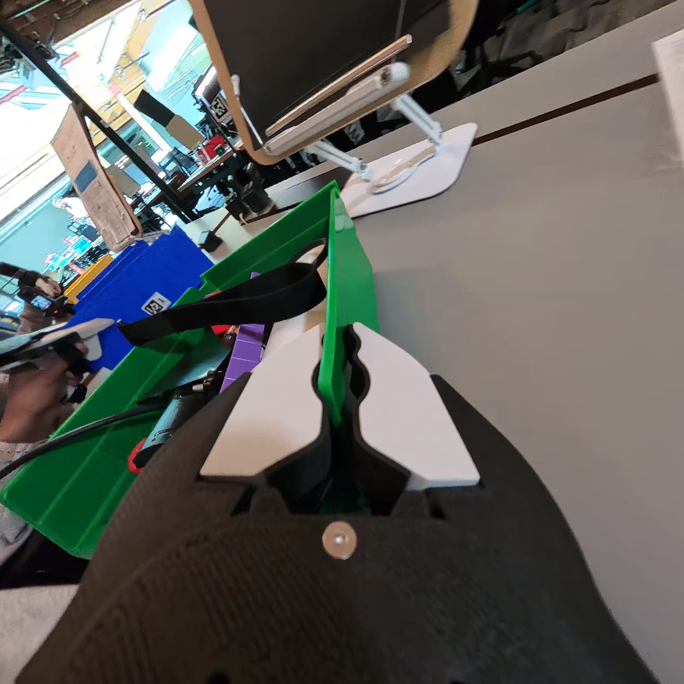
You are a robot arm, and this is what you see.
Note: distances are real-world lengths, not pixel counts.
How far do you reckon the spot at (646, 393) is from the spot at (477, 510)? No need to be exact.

17 centimetres

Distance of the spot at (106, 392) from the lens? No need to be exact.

25 centimetres

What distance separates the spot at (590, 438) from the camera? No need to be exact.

16 centimetres

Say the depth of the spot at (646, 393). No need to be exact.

16 centimetres

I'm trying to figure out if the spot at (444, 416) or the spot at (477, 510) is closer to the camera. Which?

the spot at (477, 510)

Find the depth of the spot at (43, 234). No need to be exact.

476 centimetres

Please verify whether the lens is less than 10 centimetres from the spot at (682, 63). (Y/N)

N

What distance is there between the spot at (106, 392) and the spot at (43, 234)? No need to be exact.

680 centimetres

